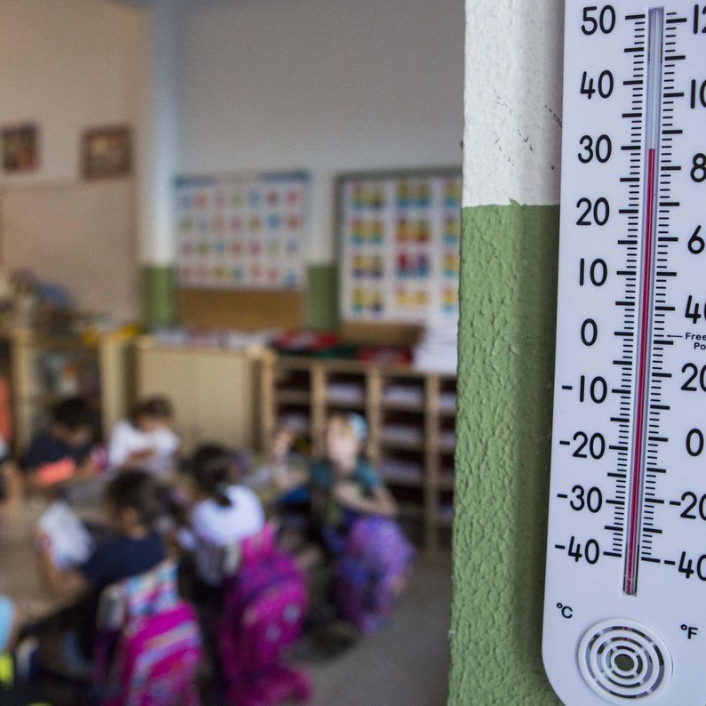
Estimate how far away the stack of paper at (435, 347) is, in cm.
428.5
